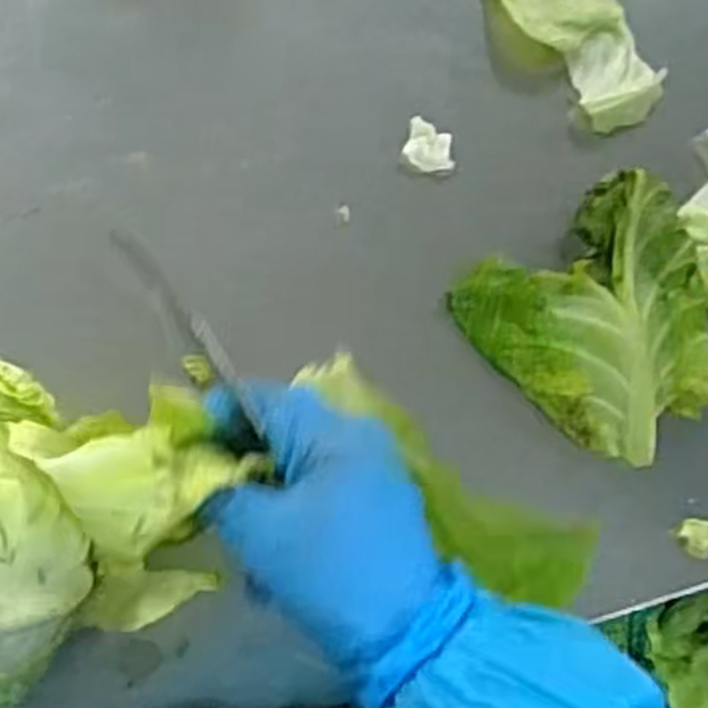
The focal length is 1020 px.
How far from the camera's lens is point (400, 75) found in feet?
1.536

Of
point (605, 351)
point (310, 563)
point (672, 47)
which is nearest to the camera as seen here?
point (310, 563)

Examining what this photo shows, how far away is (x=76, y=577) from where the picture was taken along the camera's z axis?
13.71 inches

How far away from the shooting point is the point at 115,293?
450mm

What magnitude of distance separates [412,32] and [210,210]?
12.2 cm

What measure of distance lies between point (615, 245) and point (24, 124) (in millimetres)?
265

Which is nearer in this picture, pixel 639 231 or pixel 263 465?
pixel 263 465

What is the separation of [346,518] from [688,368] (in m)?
0.186

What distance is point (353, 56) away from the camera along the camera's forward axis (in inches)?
18.48

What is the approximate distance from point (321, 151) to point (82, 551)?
8.33 inches

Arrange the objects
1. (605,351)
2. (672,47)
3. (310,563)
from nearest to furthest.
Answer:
(310,563) < (605,351) < (672,47)

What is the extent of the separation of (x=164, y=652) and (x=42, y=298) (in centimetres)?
16.2

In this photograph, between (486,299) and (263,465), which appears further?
(486,299)

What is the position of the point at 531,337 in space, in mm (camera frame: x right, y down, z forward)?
(77, -7, 449)

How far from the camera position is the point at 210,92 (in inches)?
18.35

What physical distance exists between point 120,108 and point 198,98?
35 mm

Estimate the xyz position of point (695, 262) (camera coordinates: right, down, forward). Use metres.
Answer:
(0.150, -0.040, 0.456)

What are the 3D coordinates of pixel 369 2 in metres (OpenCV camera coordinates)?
(0.007, -0.160, 0.473)

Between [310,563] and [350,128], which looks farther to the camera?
[350,128]

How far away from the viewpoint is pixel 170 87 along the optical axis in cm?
46.3

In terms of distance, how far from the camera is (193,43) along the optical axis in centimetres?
46.9

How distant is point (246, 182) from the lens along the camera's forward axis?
1.517ft

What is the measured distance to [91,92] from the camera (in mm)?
459
